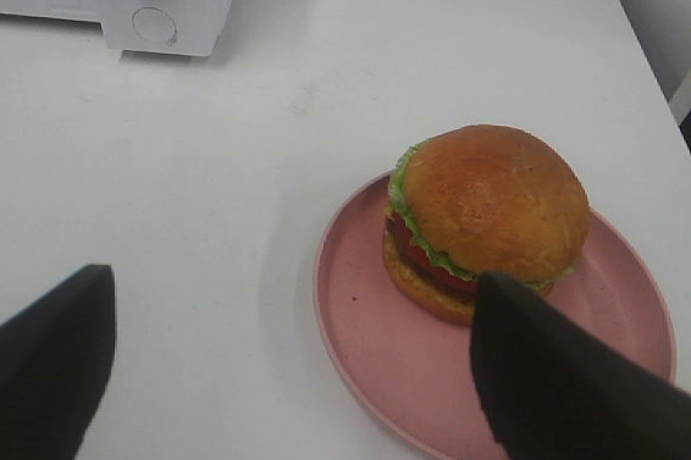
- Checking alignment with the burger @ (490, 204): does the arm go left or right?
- right
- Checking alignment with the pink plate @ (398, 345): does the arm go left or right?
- right
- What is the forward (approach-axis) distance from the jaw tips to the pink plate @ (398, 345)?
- 19.5 cm
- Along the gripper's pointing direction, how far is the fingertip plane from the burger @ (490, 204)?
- 18.7 cm
